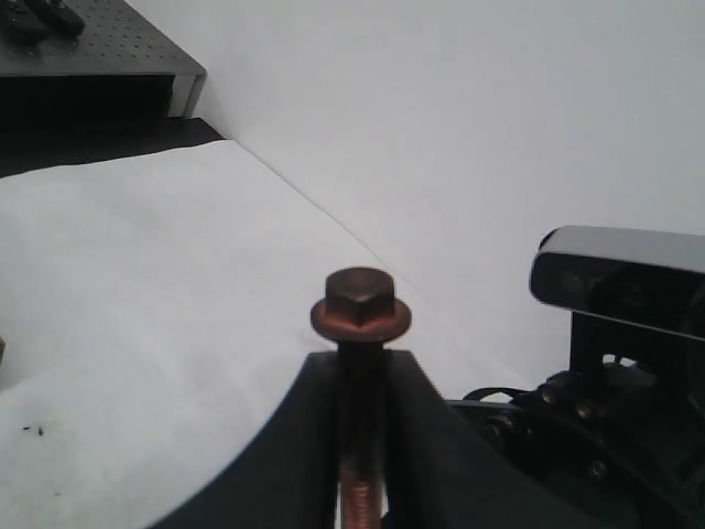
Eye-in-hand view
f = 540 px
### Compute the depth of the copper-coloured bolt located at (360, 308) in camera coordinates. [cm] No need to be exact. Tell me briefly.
The copper-coloured bolt located at (360, 308) sits 11 centimeters from the camera.

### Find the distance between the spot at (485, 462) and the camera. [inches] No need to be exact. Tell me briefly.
The spot at (485, 462) sits 3 inches from the camera.

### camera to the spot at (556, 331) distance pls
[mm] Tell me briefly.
The spot at (556, 331) is at a depth of 677 millimeters.

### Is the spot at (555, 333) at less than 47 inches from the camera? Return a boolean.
true

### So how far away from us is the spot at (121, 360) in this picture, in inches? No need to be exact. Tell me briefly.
The distance between the lens and the spot at (121, 360) is 18 inches.

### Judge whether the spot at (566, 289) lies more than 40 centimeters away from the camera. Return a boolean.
false

